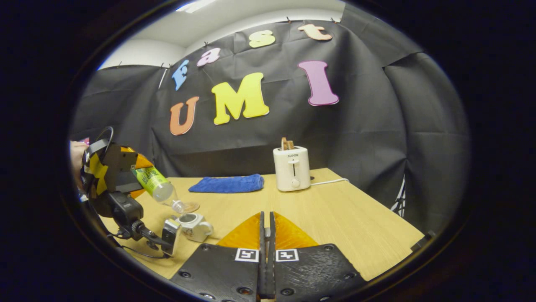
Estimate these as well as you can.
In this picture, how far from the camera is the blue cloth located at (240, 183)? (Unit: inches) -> 22.3 in.
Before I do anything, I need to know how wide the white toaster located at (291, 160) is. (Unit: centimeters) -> 11.9 cm.
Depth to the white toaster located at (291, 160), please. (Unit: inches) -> 17.5 in.
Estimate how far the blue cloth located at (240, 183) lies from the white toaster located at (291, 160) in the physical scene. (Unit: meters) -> 0.266 m.
